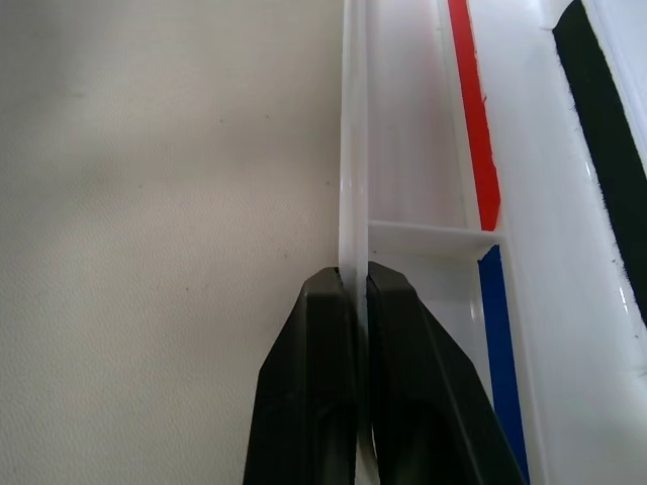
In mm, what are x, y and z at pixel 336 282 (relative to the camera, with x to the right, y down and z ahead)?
(4, 8, 79)

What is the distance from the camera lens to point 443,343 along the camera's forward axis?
6.7 cm

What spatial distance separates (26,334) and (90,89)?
7.6 cm

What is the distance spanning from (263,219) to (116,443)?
63mm

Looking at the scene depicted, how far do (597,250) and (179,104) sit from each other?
12.9cm

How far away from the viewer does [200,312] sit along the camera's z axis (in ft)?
0.33

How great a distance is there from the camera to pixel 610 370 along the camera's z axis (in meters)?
0.10

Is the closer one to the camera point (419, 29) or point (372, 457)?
point (372, 457)

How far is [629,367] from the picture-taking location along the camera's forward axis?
9.8cm

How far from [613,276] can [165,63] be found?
0.15 m

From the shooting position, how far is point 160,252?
105 millimetres

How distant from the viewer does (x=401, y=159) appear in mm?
118

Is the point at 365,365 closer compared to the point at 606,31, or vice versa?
the point at 365,365

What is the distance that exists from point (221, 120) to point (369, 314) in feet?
0.26

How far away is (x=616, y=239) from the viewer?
10.9cm

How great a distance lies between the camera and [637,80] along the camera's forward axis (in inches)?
4.26

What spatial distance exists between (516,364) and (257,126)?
0.10 metres

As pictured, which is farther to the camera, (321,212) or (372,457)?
(321,212)

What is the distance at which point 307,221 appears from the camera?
0.364 feet

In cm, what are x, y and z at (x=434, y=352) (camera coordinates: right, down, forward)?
(1.9, 1.8, 6.5)

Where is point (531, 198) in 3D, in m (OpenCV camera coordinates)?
(0.061, -0.012, 0.113)
